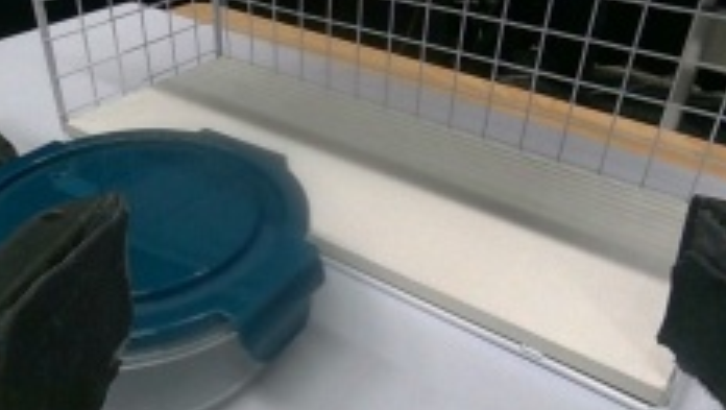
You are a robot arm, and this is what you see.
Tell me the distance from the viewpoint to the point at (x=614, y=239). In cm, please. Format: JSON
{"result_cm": 36.8}
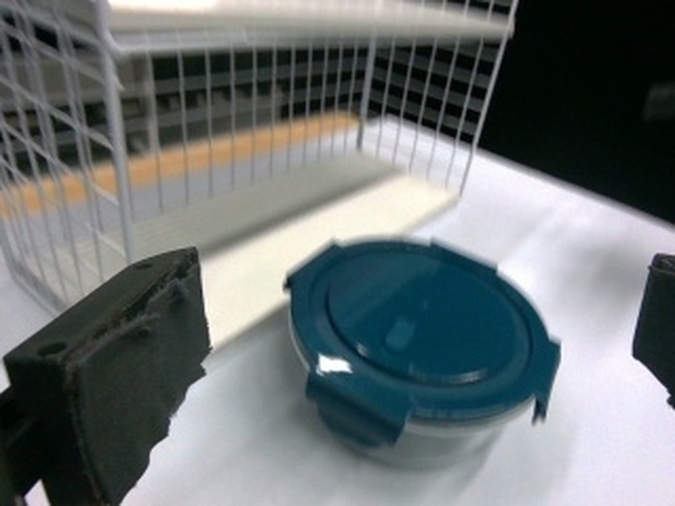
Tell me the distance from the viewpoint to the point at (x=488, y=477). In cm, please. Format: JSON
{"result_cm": 24.7}
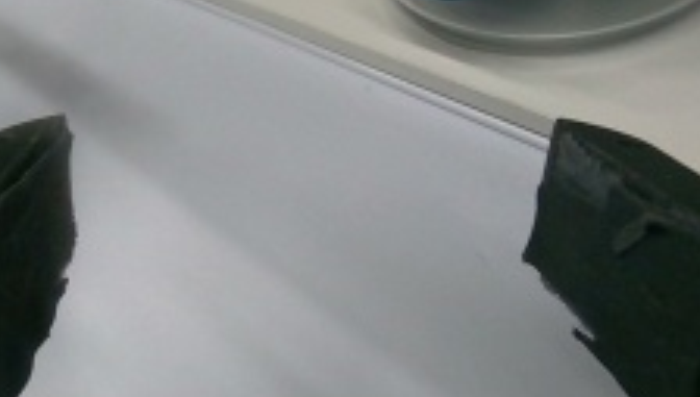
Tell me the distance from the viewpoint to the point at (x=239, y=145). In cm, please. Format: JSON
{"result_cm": 25.4}
